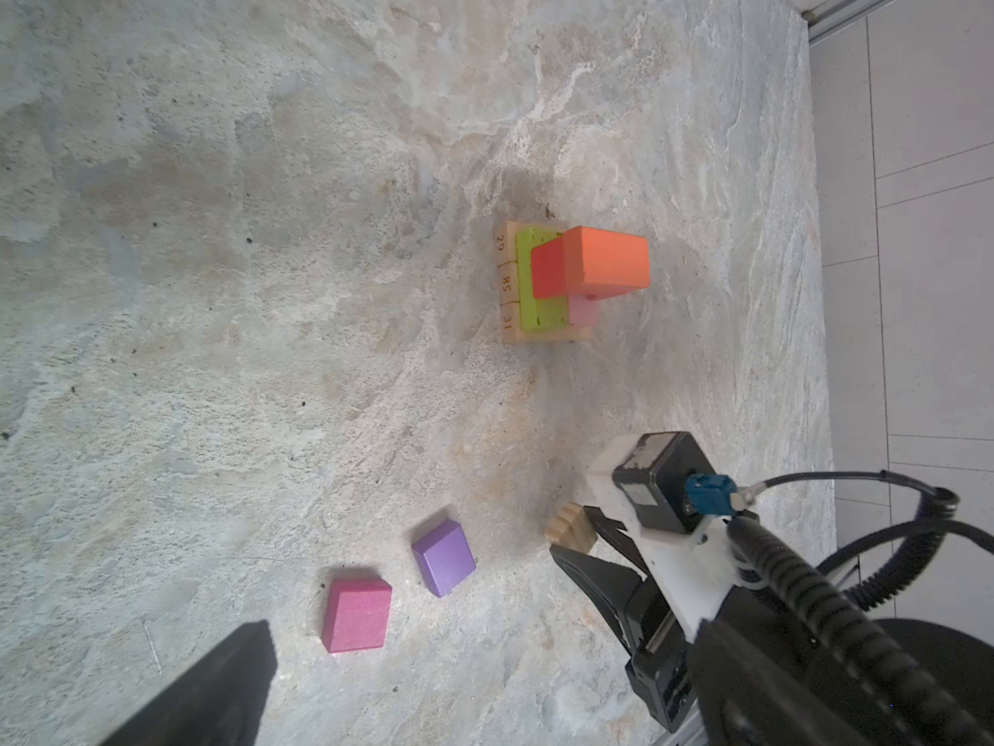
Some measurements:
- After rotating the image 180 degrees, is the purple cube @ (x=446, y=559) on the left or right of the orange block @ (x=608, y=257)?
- right
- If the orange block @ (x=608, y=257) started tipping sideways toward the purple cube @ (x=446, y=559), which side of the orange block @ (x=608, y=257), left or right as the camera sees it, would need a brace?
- left
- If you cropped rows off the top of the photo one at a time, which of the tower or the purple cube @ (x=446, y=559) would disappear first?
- the tower
